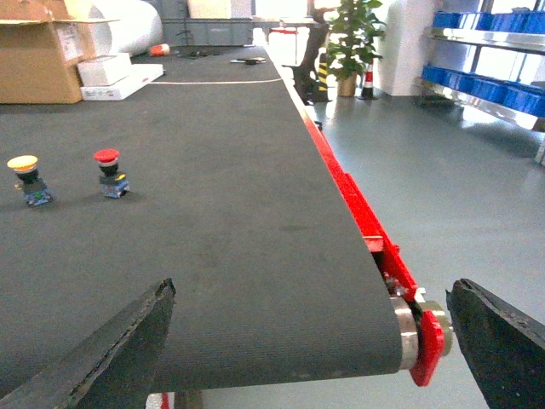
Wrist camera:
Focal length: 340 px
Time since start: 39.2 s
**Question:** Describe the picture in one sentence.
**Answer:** Two small items with yellow and red tops stand on a long dark conveyor-like surface, with boxes at the far left, a potted plant behind and blue bins on shelves at the right.

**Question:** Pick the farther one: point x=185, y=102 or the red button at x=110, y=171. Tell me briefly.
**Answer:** Looks like point x=185, y=102.

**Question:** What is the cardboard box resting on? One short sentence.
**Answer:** The cardboard box is on the long dark surface.

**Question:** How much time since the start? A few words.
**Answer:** 39.2 seconds

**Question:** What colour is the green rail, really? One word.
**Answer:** Red

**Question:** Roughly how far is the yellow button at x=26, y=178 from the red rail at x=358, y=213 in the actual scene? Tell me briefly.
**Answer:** 0.539 metres or so.

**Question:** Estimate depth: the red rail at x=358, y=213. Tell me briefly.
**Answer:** 0.570 metres or so.

